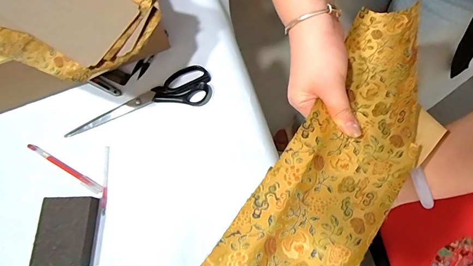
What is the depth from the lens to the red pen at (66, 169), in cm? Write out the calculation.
Opposite edges: (29, 143), (101, 191)
Actual size across the view ≈ 13.5 cm
Size in pixels = sqrt((101 - 29)^2 + (191 - 143)^2) = 87 px
Focal length ≈ 310 px
Depth = focal length * actual size / size in pixels = 310 * 13.5 / 87 = 48.1 cm
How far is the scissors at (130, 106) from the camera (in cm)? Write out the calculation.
Opposite edges: (64, 135), (209, 101)
Actual size across the view ≈ 24.8 cm
Size in pixels = sqrt((209 - 64)^2 + (135 - 101)^2) = 149 px
Depth = focal length * actual size / size in pixels = 310 * 24.8 / 149 = 51.6 cm
